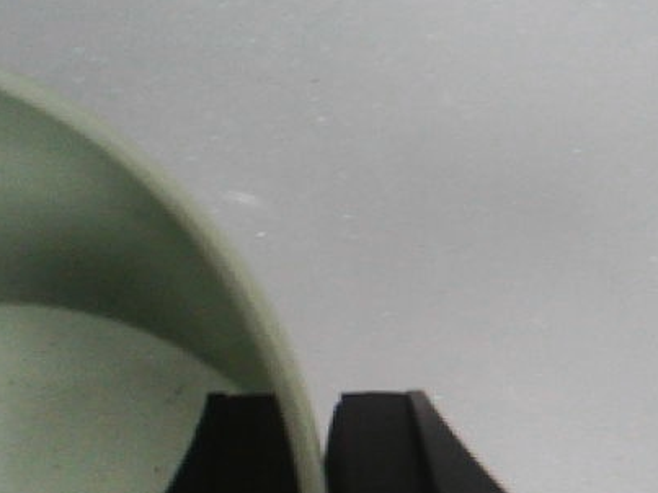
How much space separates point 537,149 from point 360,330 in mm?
64

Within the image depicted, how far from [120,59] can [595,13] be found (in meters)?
0.12

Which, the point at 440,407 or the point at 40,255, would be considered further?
the point at 440,407

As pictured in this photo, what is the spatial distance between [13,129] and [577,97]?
135mm

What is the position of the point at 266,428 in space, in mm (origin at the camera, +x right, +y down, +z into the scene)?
(-8, 23, 102)

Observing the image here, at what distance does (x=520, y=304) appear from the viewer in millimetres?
204

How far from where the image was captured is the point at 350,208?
20.7 cm

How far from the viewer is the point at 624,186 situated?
20.4 cm

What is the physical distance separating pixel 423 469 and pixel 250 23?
0.15m

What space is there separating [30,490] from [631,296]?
145mm

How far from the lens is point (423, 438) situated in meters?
0.10

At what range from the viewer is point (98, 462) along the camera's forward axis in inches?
6.19

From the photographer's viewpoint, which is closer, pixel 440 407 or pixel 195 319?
pixel 195 319

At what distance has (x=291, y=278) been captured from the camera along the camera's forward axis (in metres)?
0.21

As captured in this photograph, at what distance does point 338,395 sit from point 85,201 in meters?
0.09

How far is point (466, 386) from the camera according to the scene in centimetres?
20.4

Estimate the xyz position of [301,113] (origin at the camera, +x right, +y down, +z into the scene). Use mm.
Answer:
(-7, -35, 209)

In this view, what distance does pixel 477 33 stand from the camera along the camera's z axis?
20.7cm

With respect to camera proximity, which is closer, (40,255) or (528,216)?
(40,255)

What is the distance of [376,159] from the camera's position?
208 millimetres

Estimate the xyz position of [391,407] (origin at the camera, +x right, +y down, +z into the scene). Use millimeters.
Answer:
(8, 22, 109)
